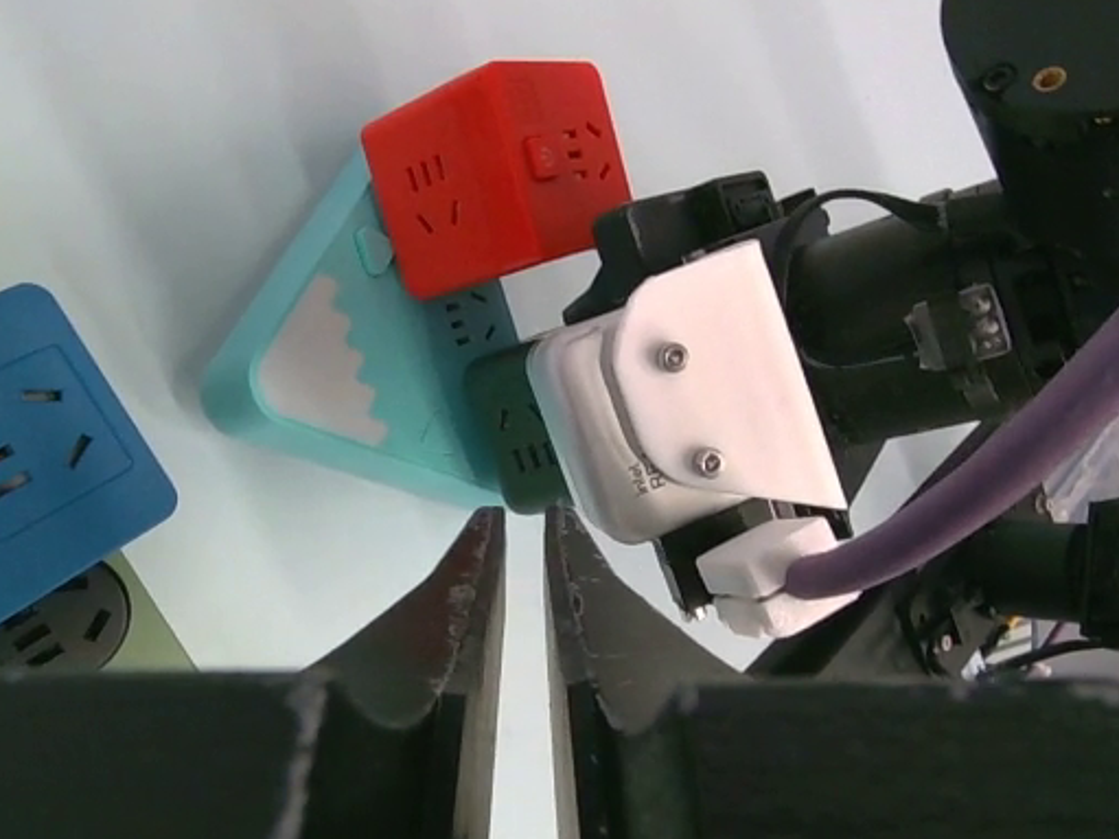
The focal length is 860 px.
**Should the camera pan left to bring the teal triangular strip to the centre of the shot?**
yes

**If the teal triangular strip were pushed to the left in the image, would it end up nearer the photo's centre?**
no

